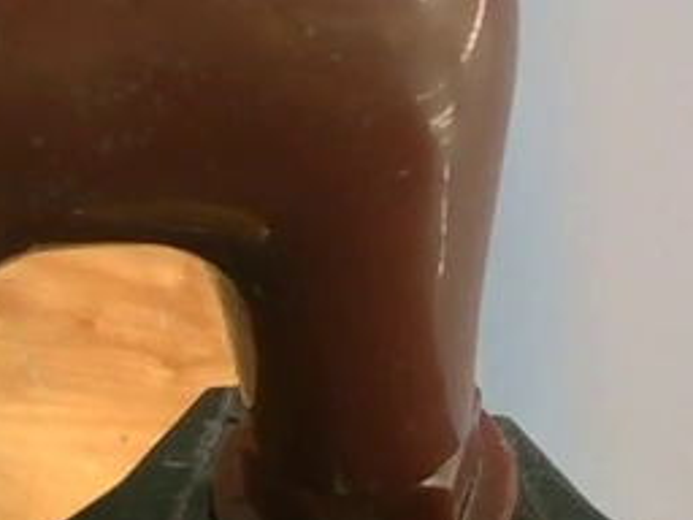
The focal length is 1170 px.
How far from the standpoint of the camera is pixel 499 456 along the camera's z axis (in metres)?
0.11

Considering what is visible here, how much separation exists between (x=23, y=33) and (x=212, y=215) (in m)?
0.02

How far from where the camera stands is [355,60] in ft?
0.23

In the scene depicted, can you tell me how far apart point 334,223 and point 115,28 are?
20 mm

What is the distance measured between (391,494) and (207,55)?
0.04 m

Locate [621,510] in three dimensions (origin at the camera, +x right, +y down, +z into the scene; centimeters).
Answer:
(21.0, 19.1, 88.2)

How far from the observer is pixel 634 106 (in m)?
0.94

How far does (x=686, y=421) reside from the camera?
34.19 inches

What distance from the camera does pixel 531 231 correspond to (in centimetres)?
96.8

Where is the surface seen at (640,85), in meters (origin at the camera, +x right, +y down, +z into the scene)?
(0.238, -0.141, 0.943)

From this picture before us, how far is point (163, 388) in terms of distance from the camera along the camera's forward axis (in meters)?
0.58

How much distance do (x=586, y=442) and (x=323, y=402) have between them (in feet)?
2.78

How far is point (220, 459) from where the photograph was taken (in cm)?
11.5

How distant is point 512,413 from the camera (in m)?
0.94

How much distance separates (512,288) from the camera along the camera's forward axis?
3.170 ft

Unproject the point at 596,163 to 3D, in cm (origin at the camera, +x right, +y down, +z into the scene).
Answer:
(20.4, -7.8, 94.9)
